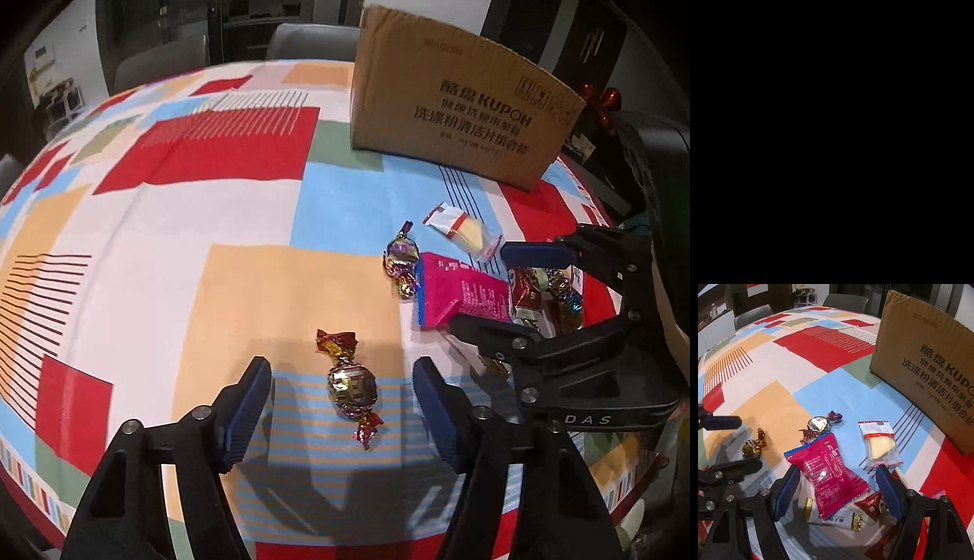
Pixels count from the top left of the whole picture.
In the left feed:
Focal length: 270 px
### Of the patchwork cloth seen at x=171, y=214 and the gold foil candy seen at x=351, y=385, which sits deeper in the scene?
patchwork cloth

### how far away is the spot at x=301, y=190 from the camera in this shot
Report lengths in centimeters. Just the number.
20.1

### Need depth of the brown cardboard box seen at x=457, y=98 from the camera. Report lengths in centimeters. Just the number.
17.2

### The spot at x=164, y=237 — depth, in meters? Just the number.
0.166

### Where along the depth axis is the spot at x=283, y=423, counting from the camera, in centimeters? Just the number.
12.1

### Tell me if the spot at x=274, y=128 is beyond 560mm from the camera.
no

